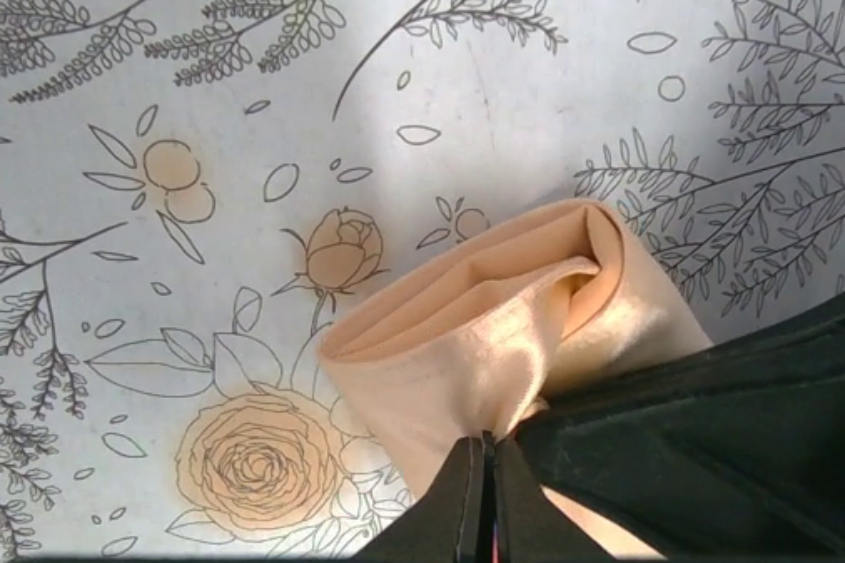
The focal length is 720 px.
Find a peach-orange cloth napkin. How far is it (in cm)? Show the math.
Pixel: (543, 309)
Endpoints: (354, 414), (654, 259)
Size in pixels = √((654 - 354)² + (414 - 259)²) = 338 px
True size ≈ 7.3 cm
Depth = focal length · true size / size in pixels = 720 · 7.3 / 338 = 15.6 cm
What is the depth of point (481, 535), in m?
0.094
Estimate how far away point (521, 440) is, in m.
0.158
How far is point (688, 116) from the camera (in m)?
0.167
